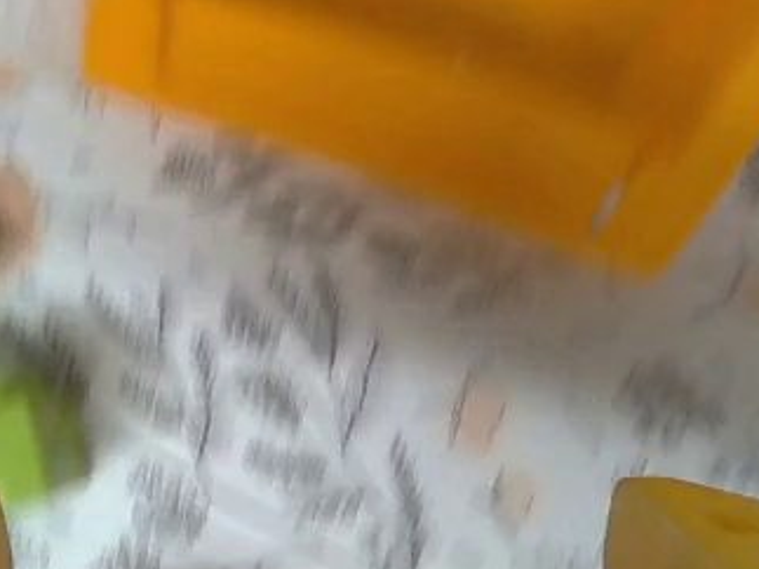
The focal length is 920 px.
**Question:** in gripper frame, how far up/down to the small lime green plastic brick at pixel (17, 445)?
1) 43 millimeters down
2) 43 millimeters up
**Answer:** 1

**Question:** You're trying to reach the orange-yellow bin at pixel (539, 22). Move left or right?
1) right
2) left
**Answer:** 1

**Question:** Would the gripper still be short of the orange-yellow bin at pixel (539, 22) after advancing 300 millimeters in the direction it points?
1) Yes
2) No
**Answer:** 2

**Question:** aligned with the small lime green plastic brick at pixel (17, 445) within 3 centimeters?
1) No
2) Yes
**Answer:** 1

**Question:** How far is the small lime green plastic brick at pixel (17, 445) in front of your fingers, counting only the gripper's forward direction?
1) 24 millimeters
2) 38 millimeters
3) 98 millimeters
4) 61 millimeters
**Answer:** 4

